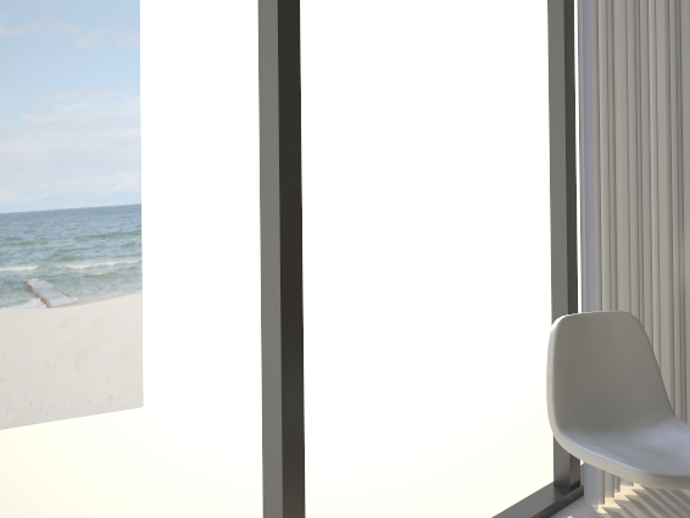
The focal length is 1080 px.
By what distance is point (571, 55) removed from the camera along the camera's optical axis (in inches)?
132

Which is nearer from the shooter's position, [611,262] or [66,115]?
[611,262]

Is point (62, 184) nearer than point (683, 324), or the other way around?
point (683, 324)

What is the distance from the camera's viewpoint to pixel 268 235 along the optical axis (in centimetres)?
229

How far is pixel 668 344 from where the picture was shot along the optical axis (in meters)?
3.73

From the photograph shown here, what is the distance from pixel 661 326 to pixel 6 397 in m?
10.6

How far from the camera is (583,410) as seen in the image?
2.81 metres

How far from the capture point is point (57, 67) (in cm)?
1280

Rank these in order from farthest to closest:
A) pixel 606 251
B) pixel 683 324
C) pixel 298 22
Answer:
pixel 683 324, pixel 606 251, pixel 298 22

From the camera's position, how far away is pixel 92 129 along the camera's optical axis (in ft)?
43.0

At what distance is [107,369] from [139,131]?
117 inches

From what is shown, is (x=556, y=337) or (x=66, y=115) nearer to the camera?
(x=556, y=337)

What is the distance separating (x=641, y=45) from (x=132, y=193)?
34.9ft

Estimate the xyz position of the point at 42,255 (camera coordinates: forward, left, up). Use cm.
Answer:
(1295, 363, 5)

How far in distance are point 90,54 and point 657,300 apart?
1058cm

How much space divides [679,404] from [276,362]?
6.70 feet

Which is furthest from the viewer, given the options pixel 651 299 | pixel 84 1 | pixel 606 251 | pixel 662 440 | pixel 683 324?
pixel 84 1

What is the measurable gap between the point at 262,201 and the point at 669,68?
77.0 inches

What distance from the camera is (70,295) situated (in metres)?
13.2

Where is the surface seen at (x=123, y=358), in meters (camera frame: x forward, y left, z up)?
(13.68, 2.76, -1.23)

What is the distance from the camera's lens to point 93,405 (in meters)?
13.5

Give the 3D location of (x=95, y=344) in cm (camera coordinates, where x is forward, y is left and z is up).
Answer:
(1345, 307, -104)

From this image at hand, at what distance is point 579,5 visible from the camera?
3156 millimetres
